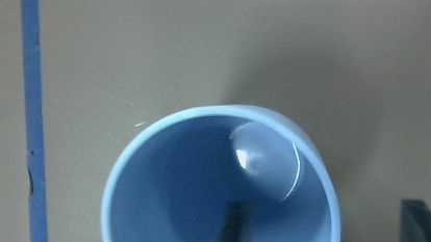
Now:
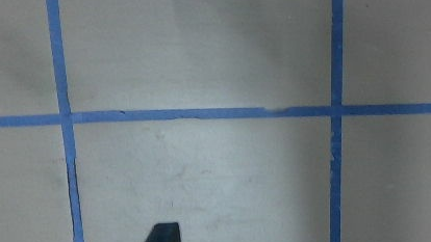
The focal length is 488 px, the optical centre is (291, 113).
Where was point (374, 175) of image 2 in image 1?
out of view
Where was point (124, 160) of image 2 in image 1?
out of view
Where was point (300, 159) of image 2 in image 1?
out of view
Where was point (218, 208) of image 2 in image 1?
out of view
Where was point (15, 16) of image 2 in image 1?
out of view
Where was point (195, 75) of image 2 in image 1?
out of view
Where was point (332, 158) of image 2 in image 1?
out of view
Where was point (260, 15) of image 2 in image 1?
out of view
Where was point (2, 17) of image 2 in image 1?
out of view
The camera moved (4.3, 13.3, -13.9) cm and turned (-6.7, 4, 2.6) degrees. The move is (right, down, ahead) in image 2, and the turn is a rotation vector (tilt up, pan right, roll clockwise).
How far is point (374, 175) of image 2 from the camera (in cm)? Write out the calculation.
Match in image 1: out of view, so can't triangulate
Estimated depth ~ 44.2 cm
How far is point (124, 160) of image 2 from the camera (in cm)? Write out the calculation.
Match in image 1: out of view, so can't triangulate
Estimated depth ~ 43.5 cm
